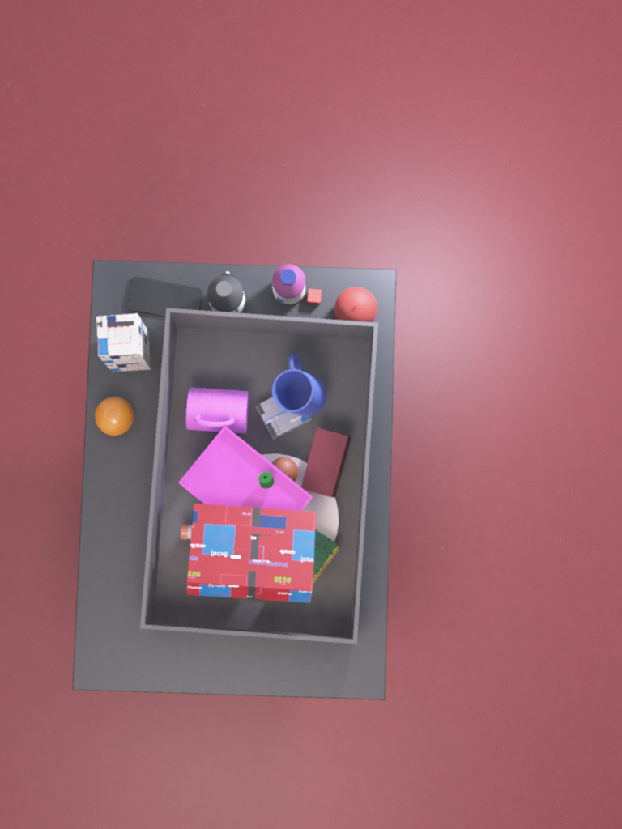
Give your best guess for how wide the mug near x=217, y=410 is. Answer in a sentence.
Side to side, the width of the mug near x=217, y=410 is about 0.08 meters.
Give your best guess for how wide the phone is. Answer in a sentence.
Side to side, the width of the phone is about 0.07 meters.
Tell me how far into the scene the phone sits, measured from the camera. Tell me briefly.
The phone is at a depth of 3.17 meters.
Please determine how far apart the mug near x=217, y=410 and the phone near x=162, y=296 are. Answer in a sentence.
In the real scene, the mug near x=217, y=410 and the phone near x=162, y=296 are separated by 0.27 meters, point to point.
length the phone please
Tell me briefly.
Taking its longest dimension, the phone measures about 0.14 meters.
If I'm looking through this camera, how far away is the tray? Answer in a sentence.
The camera sees the tray at a depth of 3.02 meters.
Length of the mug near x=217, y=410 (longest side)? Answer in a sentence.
The real-world length of the mug near x=217, y=410 comes to approximately 0.12 meters.
